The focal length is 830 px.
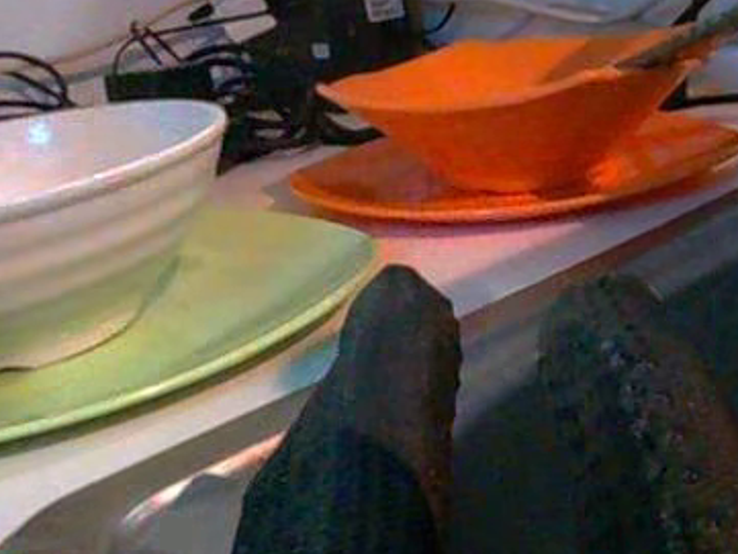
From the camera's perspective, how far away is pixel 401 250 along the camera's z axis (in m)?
0.361

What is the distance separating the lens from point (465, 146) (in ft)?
1.178

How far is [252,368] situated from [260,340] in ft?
0.059

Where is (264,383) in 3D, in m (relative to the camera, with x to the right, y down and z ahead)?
(-0.032, 0.033, 0.265)

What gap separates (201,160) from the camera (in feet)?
0.923

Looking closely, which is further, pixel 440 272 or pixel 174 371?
pixel 440 272

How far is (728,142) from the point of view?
14.72 inches

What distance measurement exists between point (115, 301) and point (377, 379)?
226mm

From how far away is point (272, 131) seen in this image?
0.609 meters

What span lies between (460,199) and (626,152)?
0.279 ft

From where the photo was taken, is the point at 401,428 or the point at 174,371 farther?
the point at 174,371

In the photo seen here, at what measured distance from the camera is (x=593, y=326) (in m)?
0.083

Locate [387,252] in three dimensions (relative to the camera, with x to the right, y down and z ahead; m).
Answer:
(0.009, -0.011, 0.361)

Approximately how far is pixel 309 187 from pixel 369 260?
131mm

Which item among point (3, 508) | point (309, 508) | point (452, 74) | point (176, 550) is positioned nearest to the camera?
point (309, 508)

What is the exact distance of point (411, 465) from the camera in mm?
69

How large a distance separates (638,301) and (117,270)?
21.7 cm

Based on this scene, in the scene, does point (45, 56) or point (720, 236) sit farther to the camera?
point (45, 56)

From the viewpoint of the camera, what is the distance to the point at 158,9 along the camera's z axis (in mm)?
804

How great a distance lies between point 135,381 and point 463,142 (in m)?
0.170

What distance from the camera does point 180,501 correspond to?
0.213m

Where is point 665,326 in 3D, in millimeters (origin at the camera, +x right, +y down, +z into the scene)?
(30, 5, 81)

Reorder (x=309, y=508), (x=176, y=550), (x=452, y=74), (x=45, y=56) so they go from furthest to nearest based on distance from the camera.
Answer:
(x=45, y=56)
(x=452, y=74)
(x=176, y=550)
(x=309, y=508)
